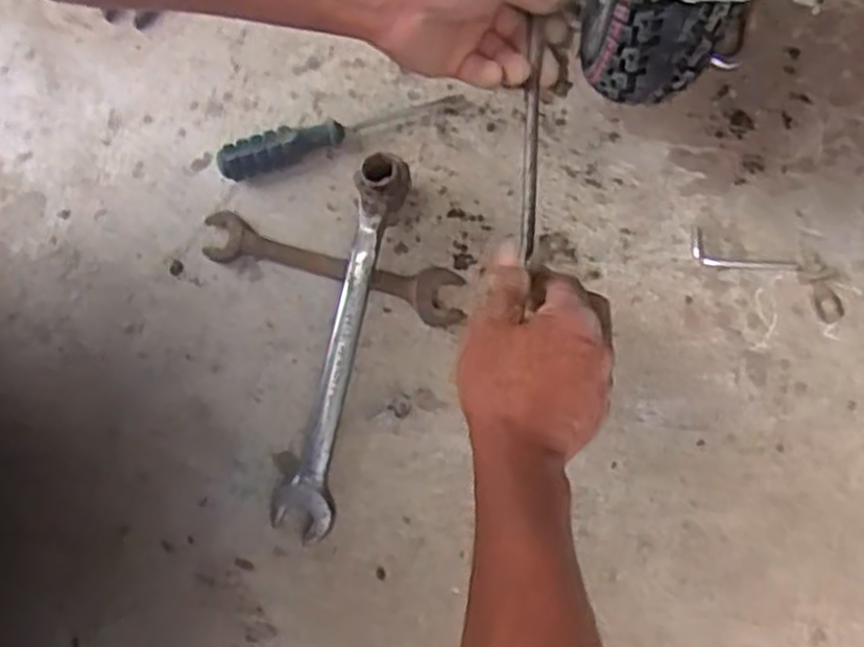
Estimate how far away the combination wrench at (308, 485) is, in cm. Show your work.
Edge pixels: (388, 152), (303, 535)
Real span across the view ≈ 27.5 cm
Apparent span = √((388 − 303)² + (535 − 152)²) = 392 px
Focal length ≈ 830 px
Distance from the camera = focal length × real span ÷ apparent span = 830 × 27.5 ÷ 392 = 58.2 cm
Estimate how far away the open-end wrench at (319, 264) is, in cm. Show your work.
Edge pixels: (203, 248), (464, 318)
Real span across the view ≈ 19.9 cm
Apparent span = √((464 − 203)² + (318 − 248)²) = 270 px
Distance from the camera = focal length × real span ÷ apparent span = 830 × 19.9 ÷ 270 = 61.2 cm
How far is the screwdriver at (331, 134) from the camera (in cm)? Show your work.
Edge pixels: (219, 171), (461, 94)
Real span across the view ≈ 19.5 cm
Apparent span = √((461 − 219)² + (171 − 94)²) = 254 px
Distance from the camera = focal length × real span ÷ apparent span = 830 × 19.5 ÷ 254 = 63.7 cm
